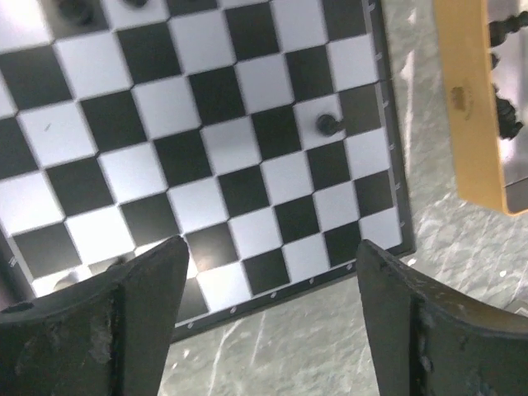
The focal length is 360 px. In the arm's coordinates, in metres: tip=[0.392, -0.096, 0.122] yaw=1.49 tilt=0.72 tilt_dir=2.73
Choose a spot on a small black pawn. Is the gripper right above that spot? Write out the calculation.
Small black pawn: at (328, 125)
Where the gripper would land: (236, 196)
Offset right in the picture ≈ 0.063 m
Offset up in the picture ≈ 0.047 m
Picture right, in the arm's axes = (cos(yaw), sin(yaw)) = (cos(1.49), sin(1.49)) = (0.081, 0.997)
Picture up, in the arm's axes = (-sin(yaw), cos(yaw)) = (-0.997, 0.081)
Move = offset right × picture right + offset up × picture up = 0.063 × (0.081, 0.997) + 0.047 × (-0.997, 0.081) = (-0.042, 0.067) m
Goal = tip + move = (0.392, -0.096) + (-0.042, 0.067) = (0.350, -0.029) m
Distance to move = √((-0.042)² + 0.067²) = 0.079 m
Lined up (within 0.02 m)? 0.079 ≥ 0.02, so no
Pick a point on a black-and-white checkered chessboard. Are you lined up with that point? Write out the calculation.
Black-and-white checkered chessboard: at (127, 125)
Where the gripper would land: (236, 196)
Offset right in the picture ≈ -0.065 m
Offset up in the picture ≈ 0.046 m
Picture right, in the arm's axes = (cos(yaw), sin(yaw)) = (cos(1.49), sin(1.49)) = (0.081, 0.997)
Picture up, in the arm's axes = (-sin(yaw), cos(yaw)) = (-0.997, 0.081)
Move = offset right × picture right + offset up × picture up = -0.065 × (0.081, 0.997) + 0.046 × (-0.997, 0.081) = (-0.051, -0.061) m
Goal = tip + move = (0.392, -0.096) + (-0.051, -0.061) = (0.341, -0.157) m
Distance to move = √((-0.051)² + (-0.061)²) = 0.080 m
Lined up (within 0.02 m)? 0.080 ≥ 0.02, so no
